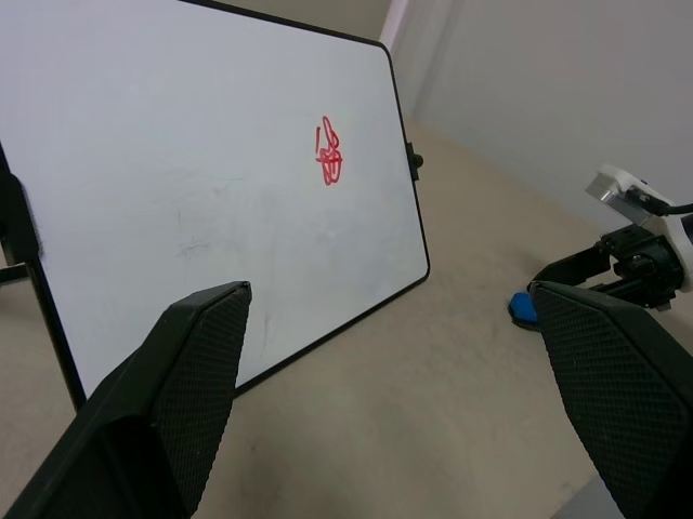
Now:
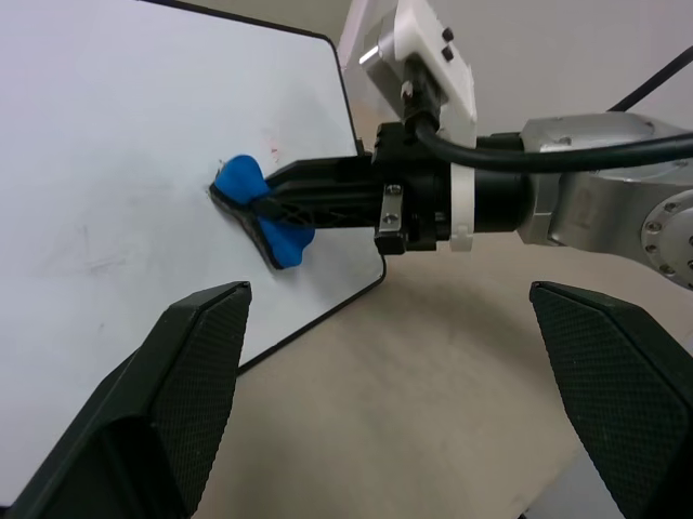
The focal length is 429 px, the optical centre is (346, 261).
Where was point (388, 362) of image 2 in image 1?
[434, 347]
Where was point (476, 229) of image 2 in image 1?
moved
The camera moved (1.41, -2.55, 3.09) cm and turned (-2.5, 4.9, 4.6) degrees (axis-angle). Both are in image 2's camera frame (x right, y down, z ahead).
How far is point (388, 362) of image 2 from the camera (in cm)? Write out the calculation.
Match in image 1: (434, 347)
Lens distortion: small
Without the rotation = (434, 347) rotated by (2.5, -4.9, -4.6) degrees = (402, 321)
Parallax in y = 321 - 362 = -41 px
Pixels from centre = 321 - 261 = 60 px
Depth = (focal length * move down - pixels from centre * move ahead) / parallax = (429 * (-2.55) - 60 * 3.09) / (-41) = (-1093.95 - 185.4) / (-41) = -1279.35 / (-41) = 31.2 cm
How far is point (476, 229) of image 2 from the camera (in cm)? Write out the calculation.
Match in image 1: it moved, so can't triangulate
Depth: about 21.5 cm
